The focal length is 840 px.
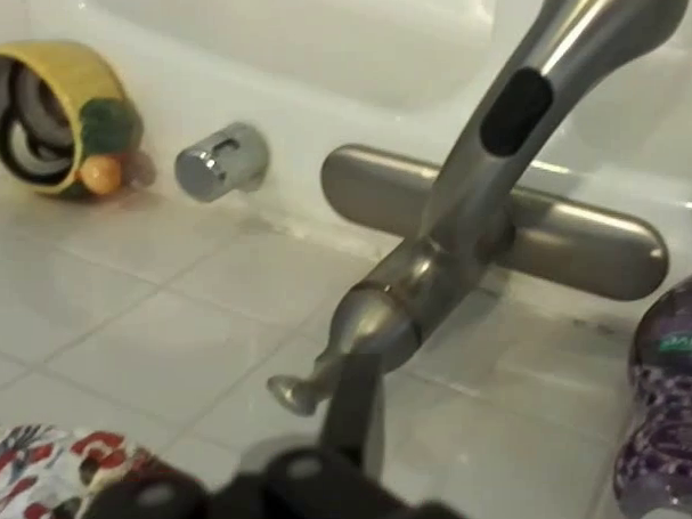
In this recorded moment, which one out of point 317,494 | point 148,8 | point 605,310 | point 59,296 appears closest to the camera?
point 317,494

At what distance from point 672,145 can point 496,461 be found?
0.255 metres

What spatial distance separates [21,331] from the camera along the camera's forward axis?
56.4 cm

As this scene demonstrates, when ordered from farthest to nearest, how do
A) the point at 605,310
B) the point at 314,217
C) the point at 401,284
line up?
the point at 314,217 → the point at 605,310 → the point at 401,284

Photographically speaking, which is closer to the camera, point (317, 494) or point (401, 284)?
point (317, 494)

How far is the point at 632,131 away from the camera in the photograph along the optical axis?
1.850 ft

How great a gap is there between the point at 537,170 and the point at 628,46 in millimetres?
240

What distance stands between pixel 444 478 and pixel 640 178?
0.230m

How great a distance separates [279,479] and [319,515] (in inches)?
0.40

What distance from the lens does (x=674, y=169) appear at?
52.4cm

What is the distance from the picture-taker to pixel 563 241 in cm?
54.2

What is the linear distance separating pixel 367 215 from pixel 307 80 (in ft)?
0.361

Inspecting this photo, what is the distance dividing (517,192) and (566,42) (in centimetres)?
24.9

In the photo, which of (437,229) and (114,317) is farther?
(114,317)

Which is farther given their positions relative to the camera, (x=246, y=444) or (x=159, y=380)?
(x=159, y=380)

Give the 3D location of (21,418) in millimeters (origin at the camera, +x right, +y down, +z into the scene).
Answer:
(-179, 89, 492)

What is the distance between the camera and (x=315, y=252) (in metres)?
0.655

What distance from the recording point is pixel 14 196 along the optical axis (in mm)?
728

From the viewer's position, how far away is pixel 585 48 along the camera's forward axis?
1.012 feet

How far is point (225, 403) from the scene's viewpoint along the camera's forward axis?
0.500 metres

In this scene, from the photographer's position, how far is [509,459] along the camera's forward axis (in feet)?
1.500

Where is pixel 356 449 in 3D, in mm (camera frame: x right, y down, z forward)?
(2, 29, 125)

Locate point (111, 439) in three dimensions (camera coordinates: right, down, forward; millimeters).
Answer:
(-93, 73, 348)
